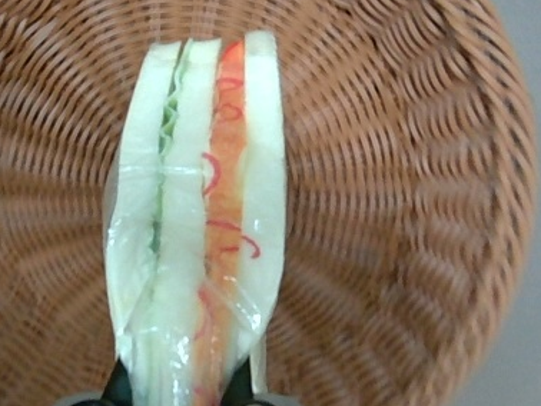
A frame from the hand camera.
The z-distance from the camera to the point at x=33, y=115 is 27 centimeters.
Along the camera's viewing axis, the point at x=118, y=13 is 26 centimeters out.
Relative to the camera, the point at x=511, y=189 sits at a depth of 23 centimeters.
